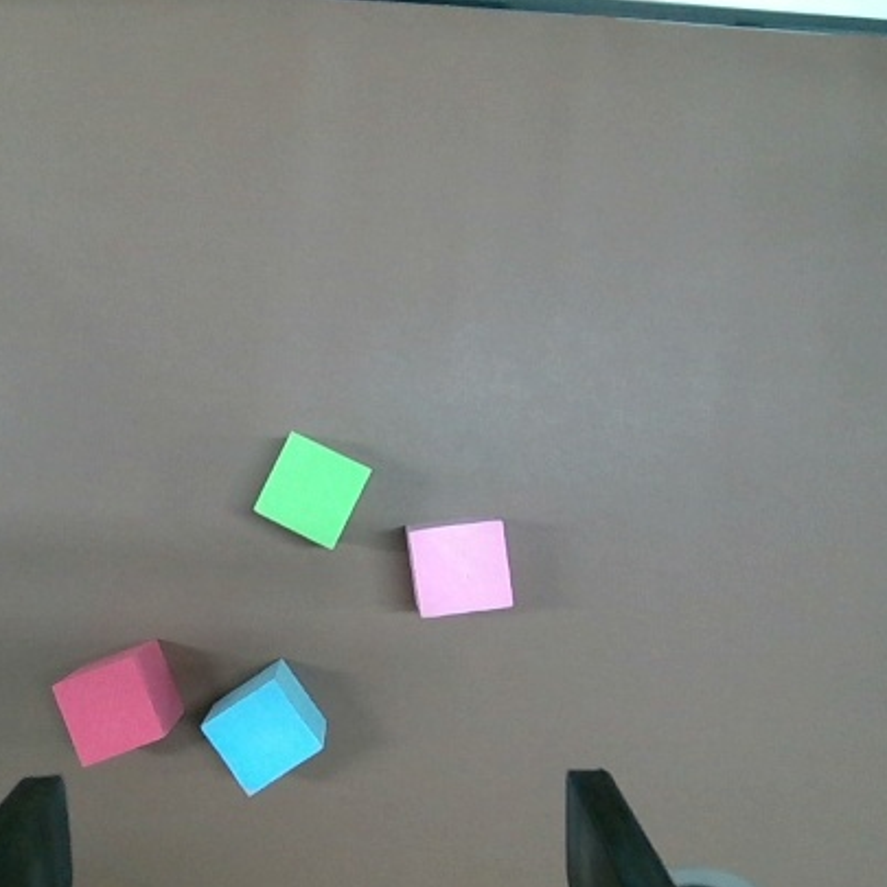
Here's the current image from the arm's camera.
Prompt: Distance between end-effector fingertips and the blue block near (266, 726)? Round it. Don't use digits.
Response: forty-two centimetres

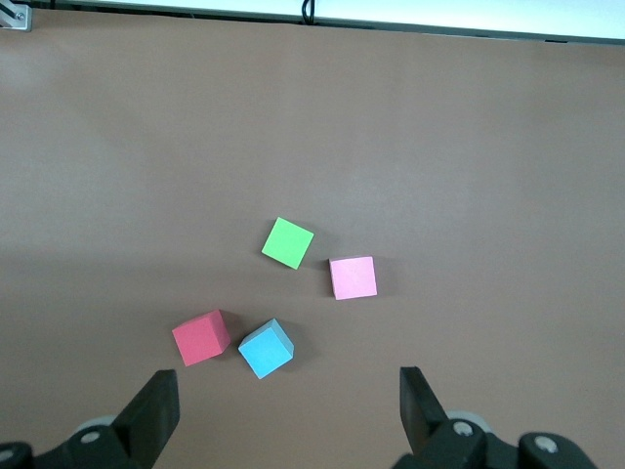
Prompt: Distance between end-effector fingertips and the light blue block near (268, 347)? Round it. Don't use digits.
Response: forty-two centimetres

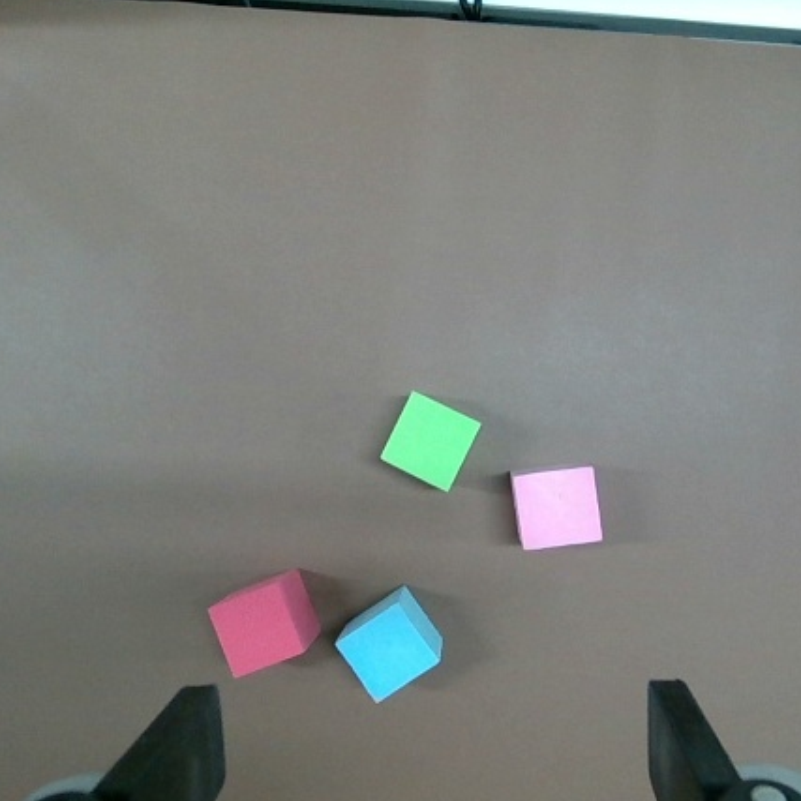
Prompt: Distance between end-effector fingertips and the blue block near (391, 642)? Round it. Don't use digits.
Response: forty-two centimetres

